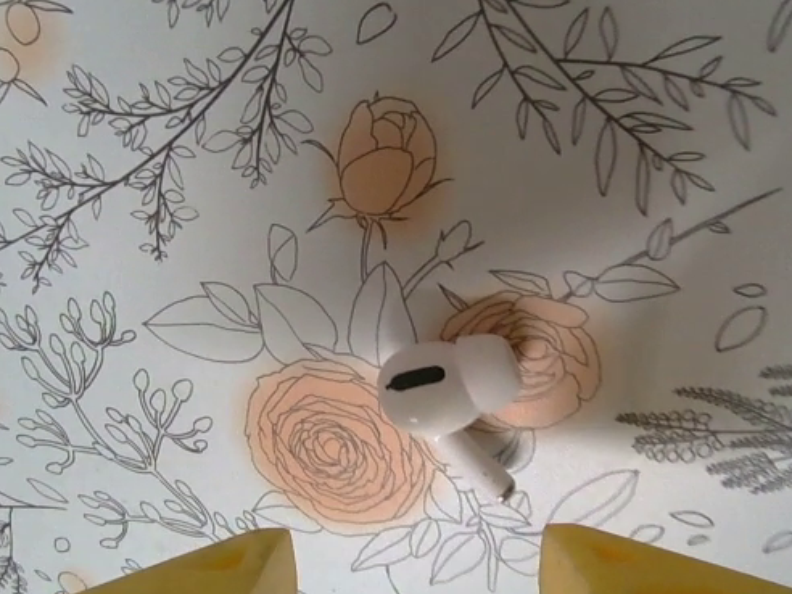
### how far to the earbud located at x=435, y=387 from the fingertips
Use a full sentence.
The distance from the fingertips to the earbud located at x=435, y=387 is 1.0 in.

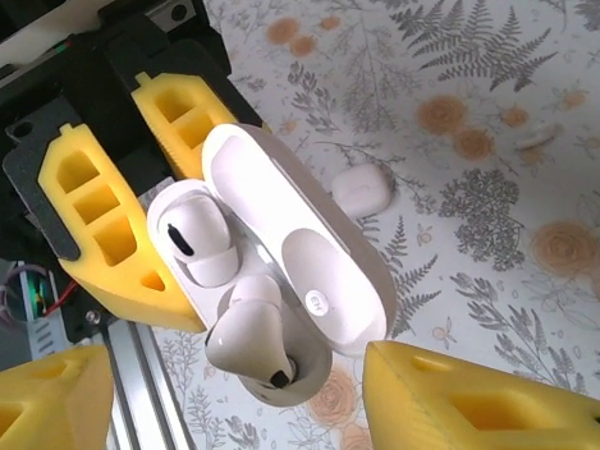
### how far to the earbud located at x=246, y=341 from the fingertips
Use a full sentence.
The distance from the fingertips to the earbud located at x=246, y=341 is 0.3 in.

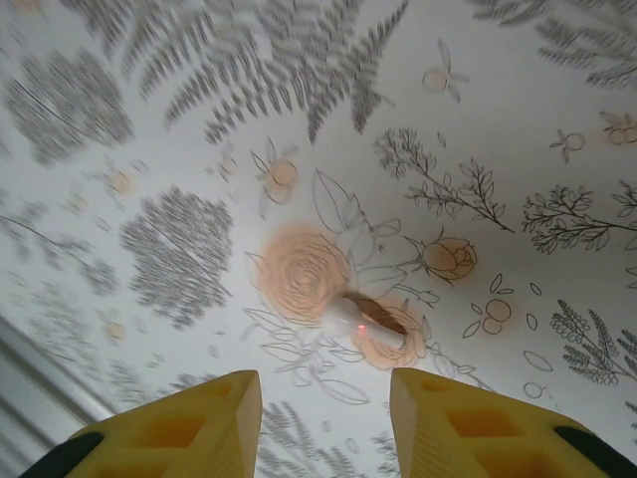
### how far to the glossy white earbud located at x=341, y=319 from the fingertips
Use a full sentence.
The distance from the fingertips to the glossy white earbud located at x=341, y=319 is 2.6 in.

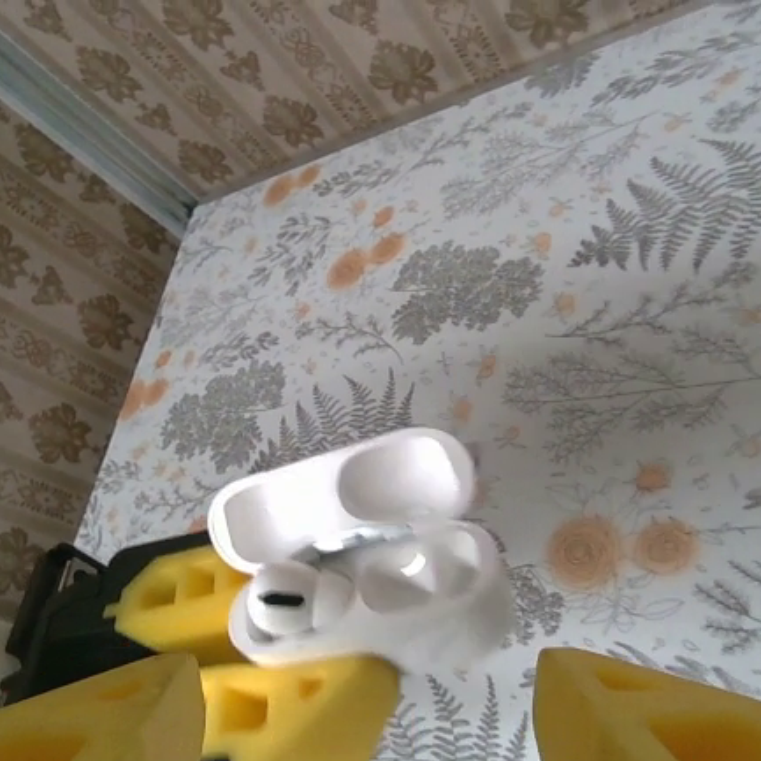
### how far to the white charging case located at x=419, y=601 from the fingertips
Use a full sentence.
The distance from the fingertips to the white charging case located at x=419, y=601 is 1.8 in.

